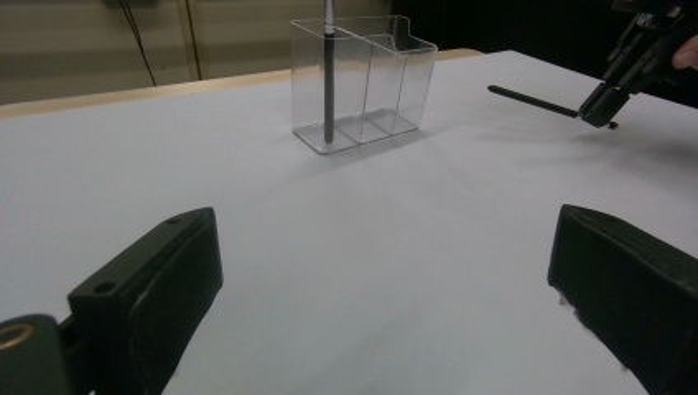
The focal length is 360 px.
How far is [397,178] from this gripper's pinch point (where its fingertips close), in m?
0.195

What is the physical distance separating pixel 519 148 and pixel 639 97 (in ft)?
1.032

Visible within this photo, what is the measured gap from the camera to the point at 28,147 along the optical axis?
0.968ft

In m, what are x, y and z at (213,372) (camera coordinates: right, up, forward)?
(-0.062, -0.080, 0.163)

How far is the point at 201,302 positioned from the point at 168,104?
360 millimetres

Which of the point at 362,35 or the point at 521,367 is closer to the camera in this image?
the point at 521,367

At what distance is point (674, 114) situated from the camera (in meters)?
0.482

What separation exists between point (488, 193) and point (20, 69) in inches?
56.12

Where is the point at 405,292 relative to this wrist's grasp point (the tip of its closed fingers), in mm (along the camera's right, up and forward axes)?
(23, -48, 96)

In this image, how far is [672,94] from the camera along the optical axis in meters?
0.904

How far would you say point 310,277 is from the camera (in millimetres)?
212

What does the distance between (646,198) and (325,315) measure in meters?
0.307

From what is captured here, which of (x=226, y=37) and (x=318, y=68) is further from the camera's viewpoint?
(x=226, y=37)

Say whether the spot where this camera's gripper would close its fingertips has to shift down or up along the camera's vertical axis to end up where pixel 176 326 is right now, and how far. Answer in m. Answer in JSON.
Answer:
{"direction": "down", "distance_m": 0.018}

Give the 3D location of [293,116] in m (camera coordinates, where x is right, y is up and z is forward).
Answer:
(-0.053, 0.077, 0.339)

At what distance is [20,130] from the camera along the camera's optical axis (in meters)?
0.314

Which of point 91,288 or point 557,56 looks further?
point 557,56

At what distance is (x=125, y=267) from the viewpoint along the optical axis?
0.063 meters

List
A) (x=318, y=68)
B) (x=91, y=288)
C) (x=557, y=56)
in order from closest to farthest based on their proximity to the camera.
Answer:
1. (x=91, y=288)
2. (x=318, y=68)
3. (x=557, y=56)

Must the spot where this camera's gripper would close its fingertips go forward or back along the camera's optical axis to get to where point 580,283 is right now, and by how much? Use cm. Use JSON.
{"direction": "back", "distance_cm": 3.0}

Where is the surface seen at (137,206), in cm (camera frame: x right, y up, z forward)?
(-14.8, -0.6, 24.8)

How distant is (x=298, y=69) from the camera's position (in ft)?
0.999

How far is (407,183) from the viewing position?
300 mm

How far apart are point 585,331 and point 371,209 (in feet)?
0.492

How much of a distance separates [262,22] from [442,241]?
1.511 meters

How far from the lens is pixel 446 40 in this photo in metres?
1.526

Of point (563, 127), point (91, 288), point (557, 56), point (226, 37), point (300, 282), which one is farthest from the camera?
point (226, 37)
